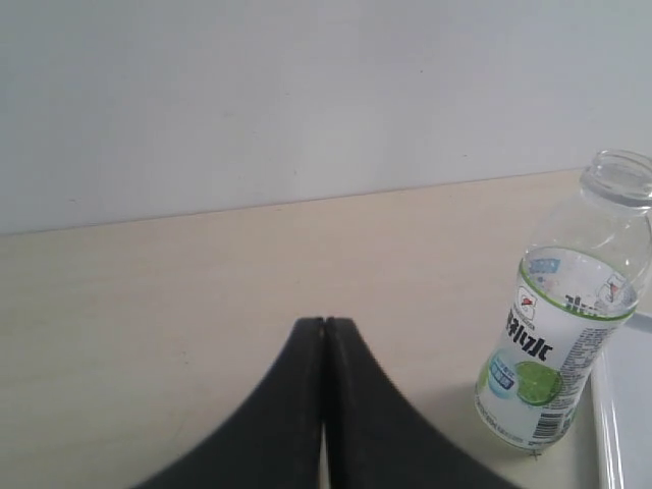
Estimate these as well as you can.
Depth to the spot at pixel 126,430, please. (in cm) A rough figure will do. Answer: 36cm
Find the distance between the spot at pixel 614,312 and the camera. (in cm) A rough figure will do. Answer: 30cm
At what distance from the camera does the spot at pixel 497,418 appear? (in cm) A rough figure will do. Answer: 37cm
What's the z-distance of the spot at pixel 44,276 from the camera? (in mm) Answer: 494mm
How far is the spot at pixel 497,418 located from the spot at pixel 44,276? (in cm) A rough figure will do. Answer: 43cm
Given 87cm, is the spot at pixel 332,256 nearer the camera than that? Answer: Yes
